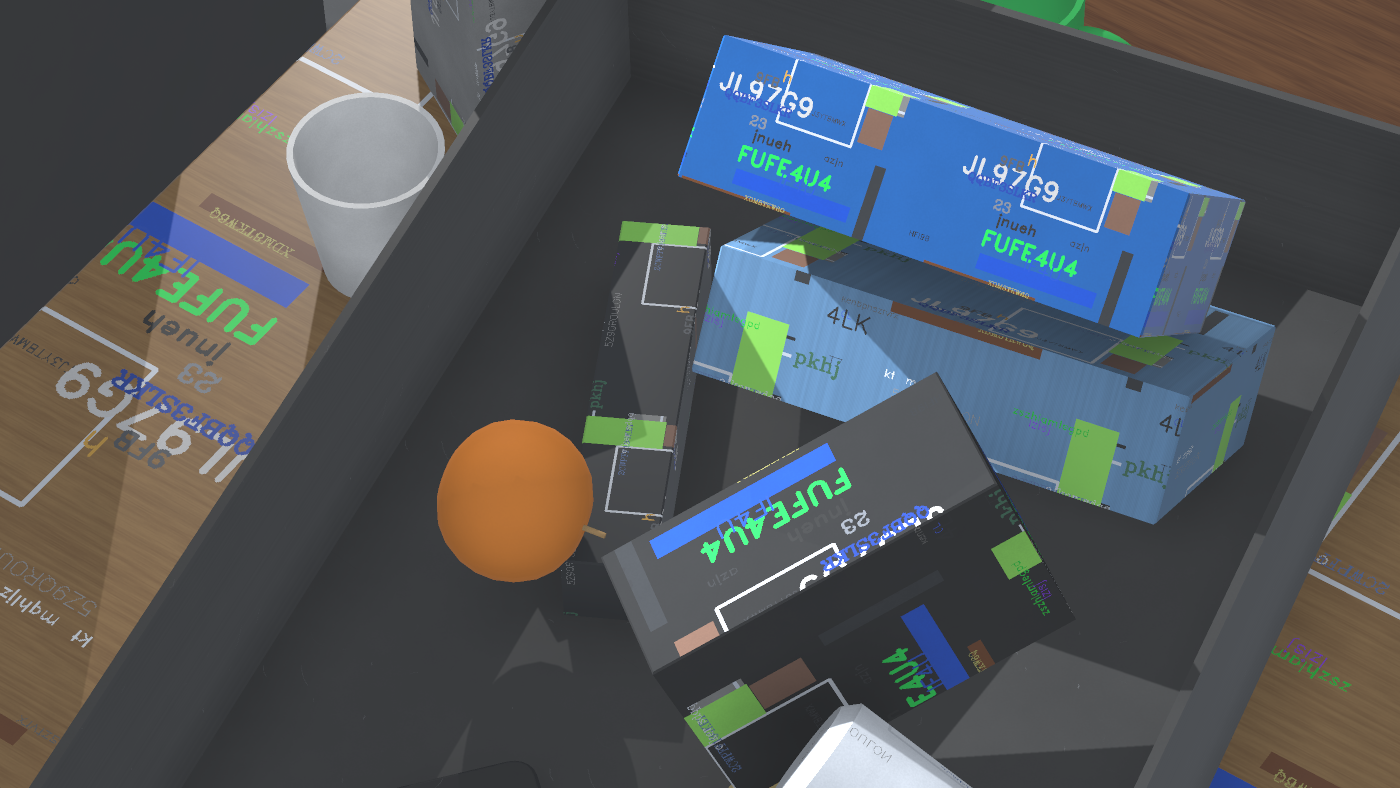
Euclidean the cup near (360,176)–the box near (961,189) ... 1.3 feet.
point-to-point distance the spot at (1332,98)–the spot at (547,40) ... 2.1 feet.
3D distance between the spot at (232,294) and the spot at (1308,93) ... 2.3 feet.
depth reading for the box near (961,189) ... 6.1 feet.
